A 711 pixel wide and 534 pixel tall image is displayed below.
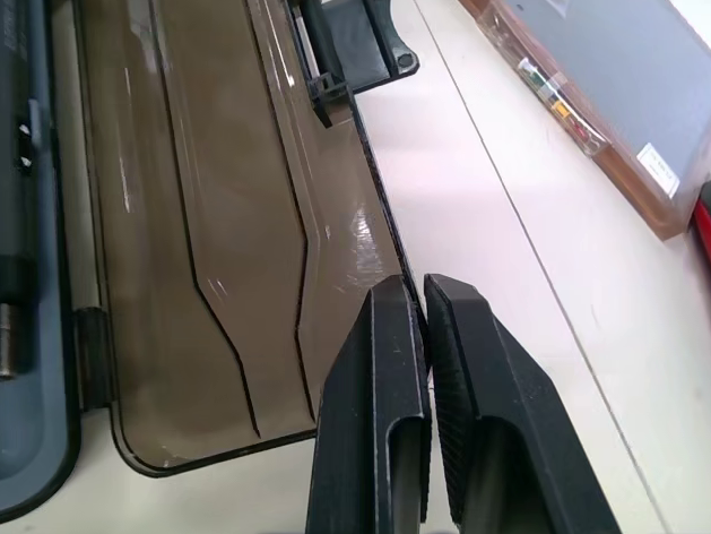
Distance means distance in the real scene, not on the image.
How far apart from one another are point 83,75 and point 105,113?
0.062 ft

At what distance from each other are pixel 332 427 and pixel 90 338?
0.10 m

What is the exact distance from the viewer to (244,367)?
0.400ft

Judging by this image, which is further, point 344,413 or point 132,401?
point 132,401

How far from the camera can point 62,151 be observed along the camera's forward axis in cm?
14.5

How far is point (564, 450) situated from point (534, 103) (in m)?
0.29

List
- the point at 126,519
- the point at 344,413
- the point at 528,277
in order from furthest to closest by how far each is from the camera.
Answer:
1. the point at 528,277
2. the point at 126,519
3. the point at 344,413

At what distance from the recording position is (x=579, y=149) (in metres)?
0.30

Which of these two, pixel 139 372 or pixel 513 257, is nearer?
pixel 139 372

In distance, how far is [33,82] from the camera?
0.475ft

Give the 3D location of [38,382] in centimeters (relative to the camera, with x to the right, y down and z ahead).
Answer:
(-8.4, 3.1, 11.6)

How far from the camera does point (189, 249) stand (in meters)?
0.14

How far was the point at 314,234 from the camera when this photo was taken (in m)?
0.13

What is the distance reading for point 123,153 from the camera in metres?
0.14

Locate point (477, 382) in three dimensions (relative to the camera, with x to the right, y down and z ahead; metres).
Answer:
(0.017, 0.017, 0.063)

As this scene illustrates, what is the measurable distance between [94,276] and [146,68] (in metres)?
0.07

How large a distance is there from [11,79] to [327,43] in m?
0.10

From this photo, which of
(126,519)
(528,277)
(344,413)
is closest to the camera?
(344,413)

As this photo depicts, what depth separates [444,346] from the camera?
7.3cm

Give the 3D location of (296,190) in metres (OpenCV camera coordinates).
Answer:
(-0.018, -0.023, 0.133)

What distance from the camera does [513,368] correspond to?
6.7cm

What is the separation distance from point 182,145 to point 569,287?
20.5 cm

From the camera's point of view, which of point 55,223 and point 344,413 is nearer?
point 344,413
